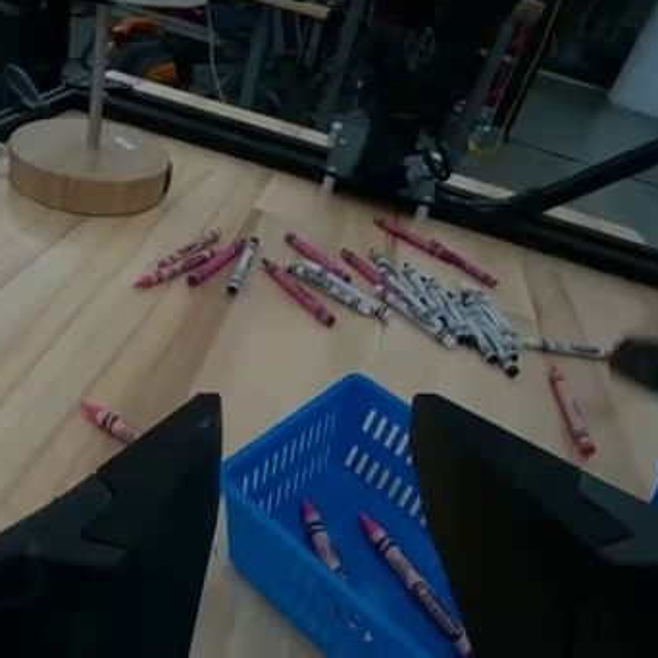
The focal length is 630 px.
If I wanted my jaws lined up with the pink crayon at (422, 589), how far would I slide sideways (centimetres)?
6.0 centimetres to the right
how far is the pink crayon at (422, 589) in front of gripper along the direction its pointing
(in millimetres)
131 millimetres
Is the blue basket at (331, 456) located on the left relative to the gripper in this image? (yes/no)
No
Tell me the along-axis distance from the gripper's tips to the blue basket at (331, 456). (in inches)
7.6 inches
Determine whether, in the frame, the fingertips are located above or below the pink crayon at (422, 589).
Above
